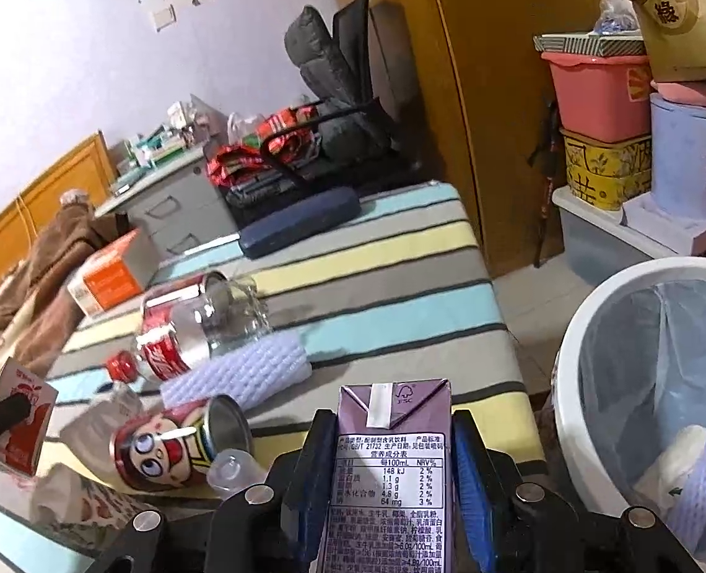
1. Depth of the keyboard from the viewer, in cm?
This image doesn't seem to have a keyboard in it.
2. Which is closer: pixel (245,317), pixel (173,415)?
pixel (173,415)
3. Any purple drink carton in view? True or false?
true
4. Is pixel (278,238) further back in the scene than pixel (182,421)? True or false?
true
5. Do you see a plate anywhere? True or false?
false
